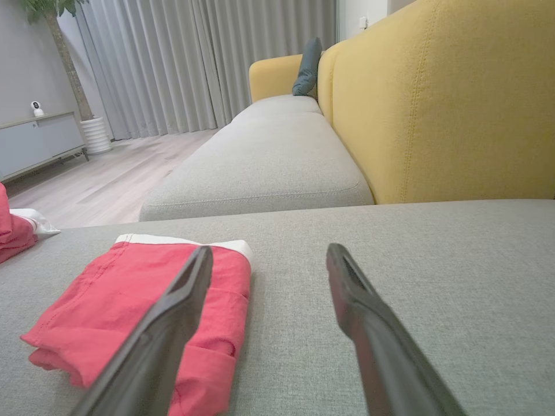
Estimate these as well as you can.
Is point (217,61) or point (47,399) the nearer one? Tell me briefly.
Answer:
The closer one is point (47,399).
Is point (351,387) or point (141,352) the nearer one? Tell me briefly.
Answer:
The closer one is point (141,352).
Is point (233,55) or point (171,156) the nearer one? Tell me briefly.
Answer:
The closer one is point (171,156).
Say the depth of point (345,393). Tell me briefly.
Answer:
Estimated at 0.180 meters.
